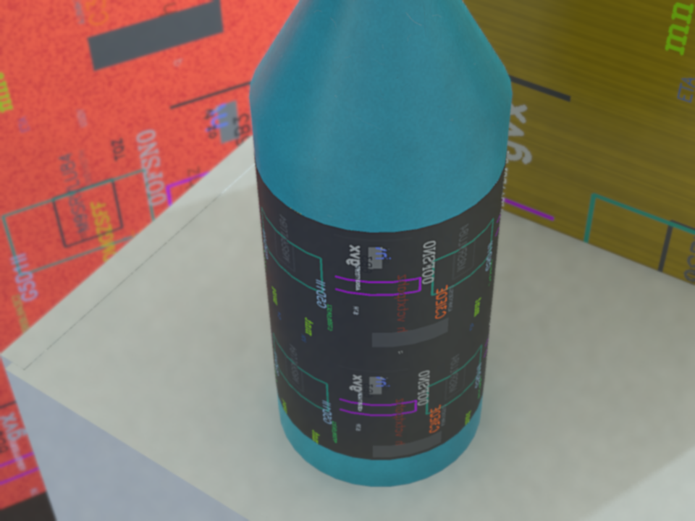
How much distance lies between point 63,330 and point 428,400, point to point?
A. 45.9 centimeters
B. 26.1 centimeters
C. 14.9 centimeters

C. 14.9 centimeters

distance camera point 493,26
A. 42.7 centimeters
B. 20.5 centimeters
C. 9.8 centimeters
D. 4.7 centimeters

A. 42.7 centimeters

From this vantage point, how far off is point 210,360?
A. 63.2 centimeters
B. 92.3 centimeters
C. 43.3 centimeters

C. 43.3 centimeters

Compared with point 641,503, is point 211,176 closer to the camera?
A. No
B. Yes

A. No

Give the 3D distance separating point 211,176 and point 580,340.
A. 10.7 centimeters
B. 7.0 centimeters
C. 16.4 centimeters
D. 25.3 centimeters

C. 16.4 centimeters

